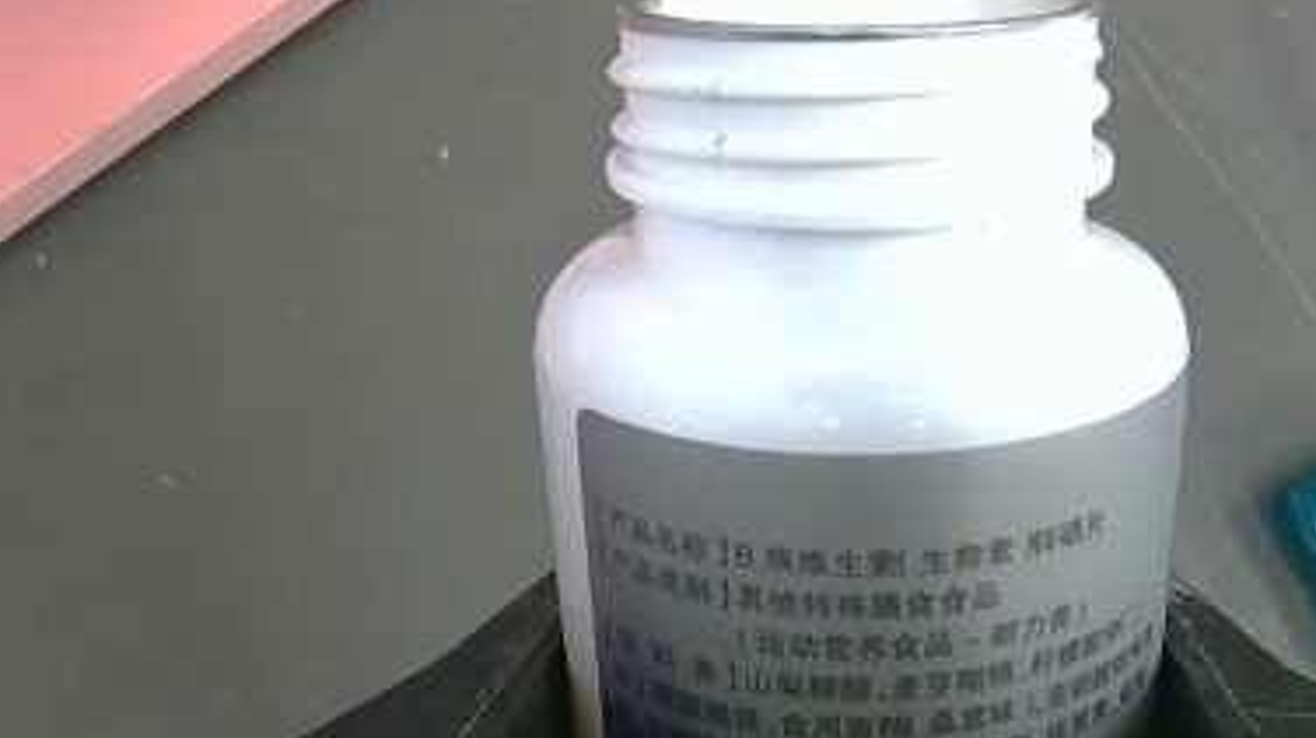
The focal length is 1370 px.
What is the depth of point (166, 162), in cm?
36.2
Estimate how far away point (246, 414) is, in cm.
34.8
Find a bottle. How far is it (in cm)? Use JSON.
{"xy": [859, 389], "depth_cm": 9.2}
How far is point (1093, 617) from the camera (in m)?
0.103
